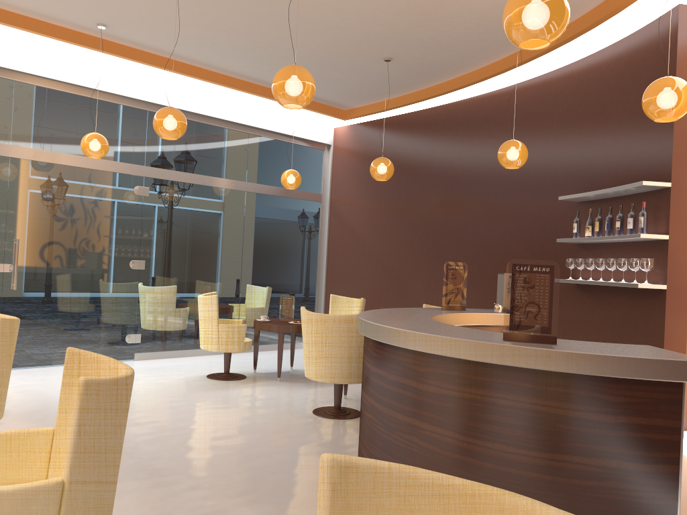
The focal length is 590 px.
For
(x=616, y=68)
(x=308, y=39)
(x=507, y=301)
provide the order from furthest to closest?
(x=308, y=39), (x=616, y=68), (x=507, y=301)

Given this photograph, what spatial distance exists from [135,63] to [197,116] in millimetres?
1212

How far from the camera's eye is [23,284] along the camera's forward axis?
709 centimetres

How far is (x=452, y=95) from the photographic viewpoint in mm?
8292

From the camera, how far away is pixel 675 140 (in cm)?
503

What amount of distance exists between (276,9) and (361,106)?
3634 millimetres

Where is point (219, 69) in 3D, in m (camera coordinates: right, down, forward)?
(-1.69, -2.55, 8.06)

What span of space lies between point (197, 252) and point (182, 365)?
1.70m

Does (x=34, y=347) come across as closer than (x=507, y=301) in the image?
No

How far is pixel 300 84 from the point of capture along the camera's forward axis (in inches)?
155

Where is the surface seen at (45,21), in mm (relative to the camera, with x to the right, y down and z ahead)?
(-3345, -2653, 6673)

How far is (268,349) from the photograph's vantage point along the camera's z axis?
955 cm

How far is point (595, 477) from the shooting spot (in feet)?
8.89

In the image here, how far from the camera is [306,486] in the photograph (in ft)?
12.6

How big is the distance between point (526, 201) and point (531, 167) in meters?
0.41

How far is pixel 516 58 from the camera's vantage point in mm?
6870

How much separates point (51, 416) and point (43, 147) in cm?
358

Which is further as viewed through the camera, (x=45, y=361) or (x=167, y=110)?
(x=45, y=361)

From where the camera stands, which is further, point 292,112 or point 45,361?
point 292,112

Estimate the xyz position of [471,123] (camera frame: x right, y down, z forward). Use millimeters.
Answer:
(1725, -1816, 8032)

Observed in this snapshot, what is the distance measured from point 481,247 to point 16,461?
6240 millimetres

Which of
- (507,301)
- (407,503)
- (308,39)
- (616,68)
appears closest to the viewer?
(407,503)

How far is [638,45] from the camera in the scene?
560cm
